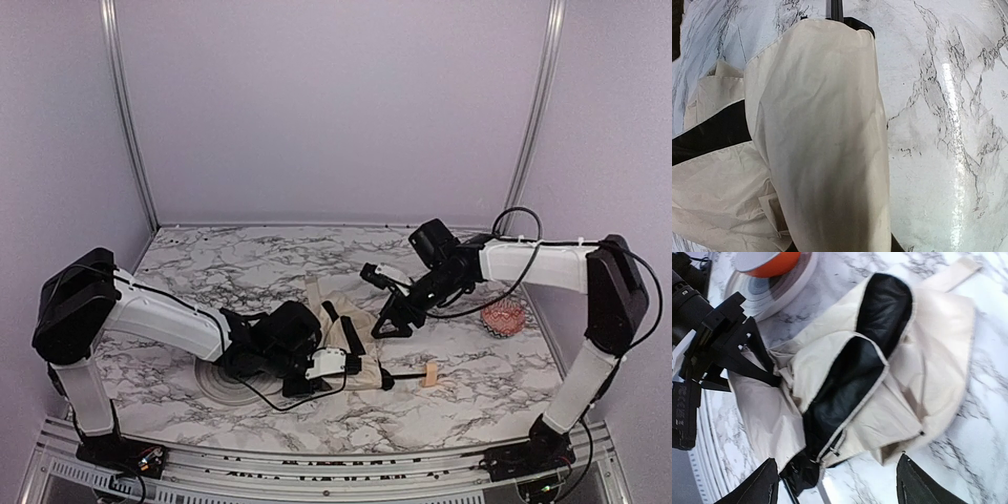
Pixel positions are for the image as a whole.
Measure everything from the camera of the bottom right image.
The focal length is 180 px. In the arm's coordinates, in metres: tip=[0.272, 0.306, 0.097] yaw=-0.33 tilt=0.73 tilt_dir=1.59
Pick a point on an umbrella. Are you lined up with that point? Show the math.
Umbrella: pixel (924, 357)
Going straight down, the gripper lands at: (857, 449)
Gap right in the picture ~ 0.066 m
Gap up in the picture ~ 0.082 m
Picture right, in the arm's axes = (cos(yaw), sin(yaw)) = (cos(-0.33), sin(-0.33)) = (0.946, -0.324)
Picture up, in the arm's axes = (-sin(yaw), cos(yaw)) = (0.324, 0.946)
Move = gap right * picture right + gap up * picture up = 0.066 * (0.946, -0.324) + 0.082 * (0.324, 0.946) = (0.089, 0.056) m
Goal = tip + move = (0.272, 0.306) + (0.089, 0.056) = (0.361, 0.362) m
Distance to move = sqrt(0.089**2 + 0.056**2) = 0.105 m
Lined up (within 0.02 m)? 0.105 >= 0.02, so no
